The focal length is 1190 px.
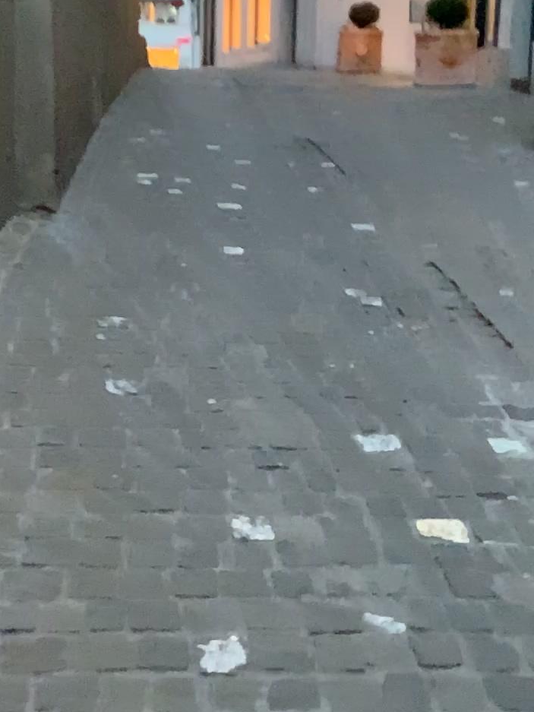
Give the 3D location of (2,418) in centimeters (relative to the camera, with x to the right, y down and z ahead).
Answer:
(-65, 15, 293)

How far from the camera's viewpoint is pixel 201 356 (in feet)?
11.3

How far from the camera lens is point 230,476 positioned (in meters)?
2.75

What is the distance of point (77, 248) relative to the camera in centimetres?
454

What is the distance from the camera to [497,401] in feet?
10.8

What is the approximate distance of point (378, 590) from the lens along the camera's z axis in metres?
2.34

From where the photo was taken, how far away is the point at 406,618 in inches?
88.8

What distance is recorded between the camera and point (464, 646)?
2178 mm

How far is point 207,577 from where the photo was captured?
7.66ft

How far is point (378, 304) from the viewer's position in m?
4.05
